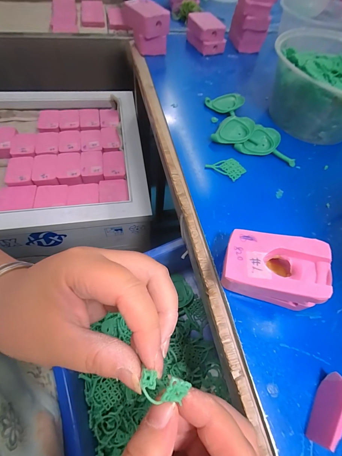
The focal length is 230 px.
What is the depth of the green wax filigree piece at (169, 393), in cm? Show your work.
Edge pixels: (141, 371), (192, 387)
Actual size ≈ 2.3 cm
Apparent size = √((192 - 141)² + (387 - 371)²) = 53 px
Distance from the camera = focal length × actual size / apparent size = 230 × 2.3 / 53 = 10.0 cm
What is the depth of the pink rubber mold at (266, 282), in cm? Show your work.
Edge pixels: (223, 262), (332, 279)
Actual size ≈ 8.7 cm
Apparent size = √((332 - 223)² + (279 - 262)²) = 110 px
Distance from the camera = focal length × actual size / apparent size = 230 × 8.7 / 110 = 18.2 cm
